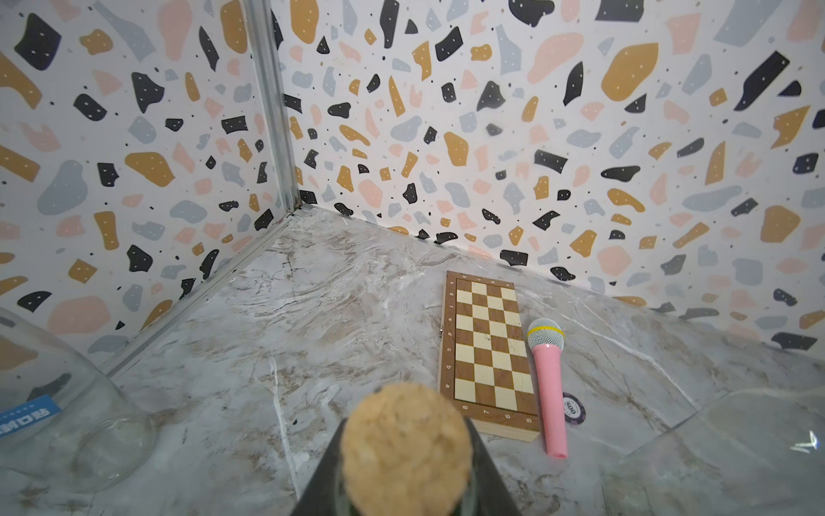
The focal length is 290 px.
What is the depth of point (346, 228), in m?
0.622
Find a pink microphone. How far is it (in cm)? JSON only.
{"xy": [545, 336], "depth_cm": 41.5}
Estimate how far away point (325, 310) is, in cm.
46.3
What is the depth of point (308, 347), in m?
0.413
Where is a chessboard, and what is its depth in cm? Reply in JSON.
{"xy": [485, 379], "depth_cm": 37.4}
